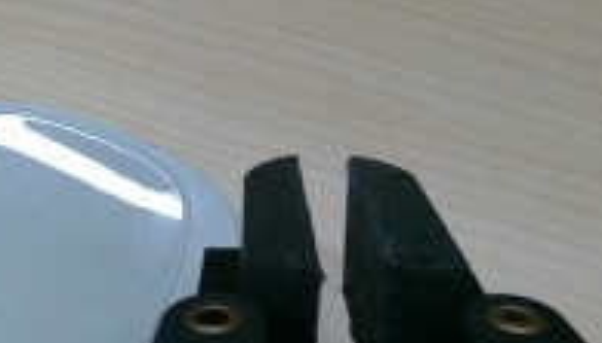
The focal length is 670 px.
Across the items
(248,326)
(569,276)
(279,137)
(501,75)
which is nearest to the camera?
(248,326)

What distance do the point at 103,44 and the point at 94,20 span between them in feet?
0.057

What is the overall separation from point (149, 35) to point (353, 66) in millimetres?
101

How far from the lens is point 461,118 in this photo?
31.2 cm

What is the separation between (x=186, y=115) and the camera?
0.993 feet

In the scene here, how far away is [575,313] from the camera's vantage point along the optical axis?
266 millimetres

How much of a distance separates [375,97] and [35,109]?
0.511 ft

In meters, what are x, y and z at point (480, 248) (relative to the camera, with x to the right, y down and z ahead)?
(0.072, 0.031, 0.278)

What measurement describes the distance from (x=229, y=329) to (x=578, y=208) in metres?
0.254

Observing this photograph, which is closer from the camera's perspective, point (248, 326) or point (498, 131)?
point (248, 326)

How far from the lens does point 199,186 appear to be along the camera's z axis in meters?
0.283

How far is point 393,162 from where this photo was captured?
29.7cm

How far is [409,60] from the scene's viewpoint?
1.077 ft

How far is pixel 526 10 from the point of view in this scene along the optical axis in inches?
13.80

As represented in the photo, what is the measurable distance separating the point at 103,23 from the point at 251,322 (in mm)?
289

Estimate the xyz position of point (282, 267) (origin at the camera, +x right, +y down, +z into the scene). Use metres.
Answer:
(-0.002, 0.011, 0.078)

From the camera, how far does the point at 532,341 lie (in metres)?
0.069

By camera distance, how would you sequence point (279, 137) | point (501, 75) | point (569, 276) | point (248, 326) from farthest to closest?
point (501, 75), point (279, 137), point (569, 276), point (248, 326)

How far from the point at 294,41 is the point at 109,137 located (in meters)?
0.102

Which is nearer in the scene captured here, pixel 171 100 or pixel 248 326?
pixel 248 326

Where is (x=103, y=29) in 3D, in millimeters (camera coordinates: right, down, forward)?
(-98, -70, 327)

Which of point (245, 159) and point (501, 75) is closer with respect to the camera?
point (245, 159)

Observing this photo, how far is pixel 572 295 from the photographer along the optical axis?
0.885 ft
